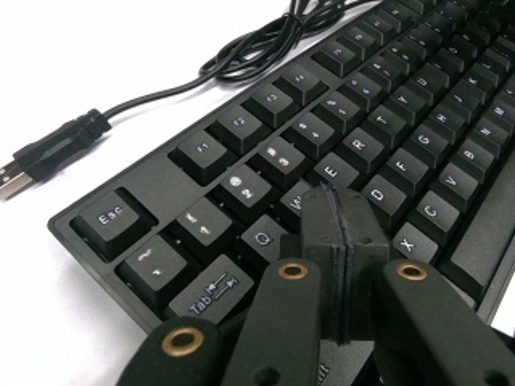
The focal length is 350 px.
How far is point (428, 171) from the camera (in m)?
0.142
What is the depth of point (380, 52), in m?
0.183
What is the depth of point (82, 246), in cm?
10.5
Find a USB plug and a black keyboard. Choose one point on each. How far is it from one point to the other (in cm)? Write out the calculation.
USB plug: pixel (47, 155), depth: about 13.0 cm
Black keyboard: pixel (420, 113), depth: about 16.0 cm
Difference across the image: about 15.2 cm
Depth difference = 16.0 - 13.0 = 3.0 cm
Straight-line distance = sqrt(difference across the image^2 + depth difference^2) = sqrt(15.2^2 + 3.0^2) = 15.5 cm
